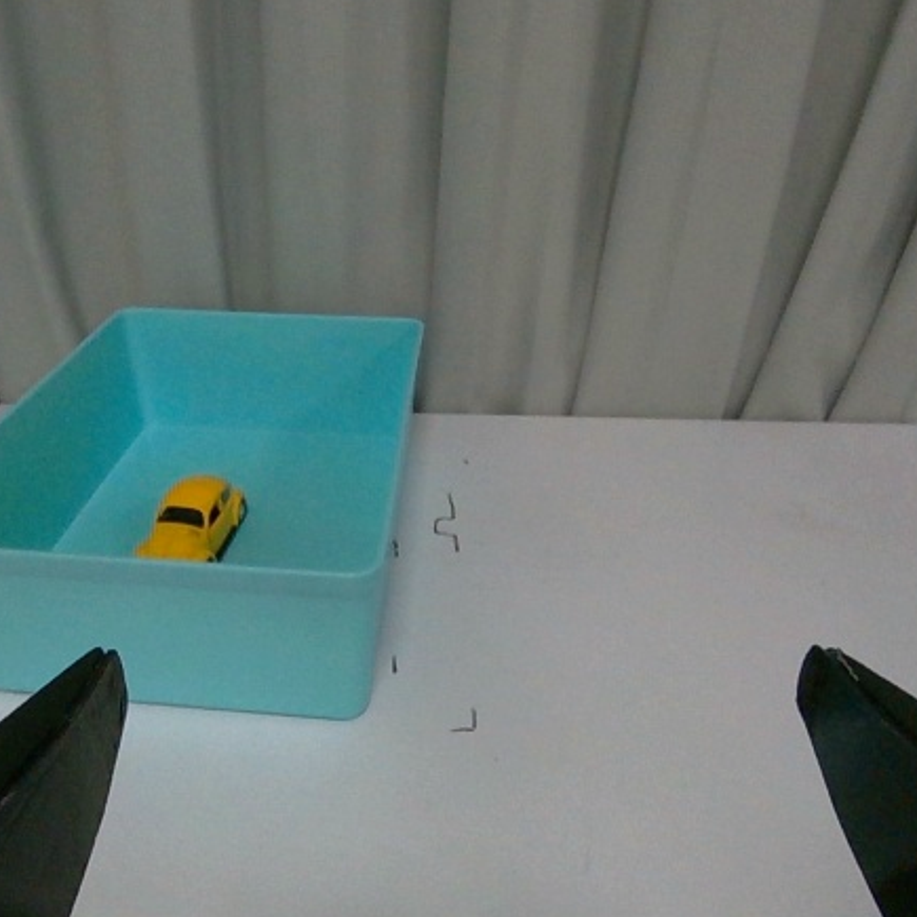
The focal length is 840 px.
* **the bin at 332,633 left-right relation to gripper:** Left.
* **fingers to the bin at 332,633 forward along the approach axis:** 0.214 m.
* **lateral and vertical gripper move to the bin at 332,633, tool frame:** Left 0.028 m / down 0.179 m.
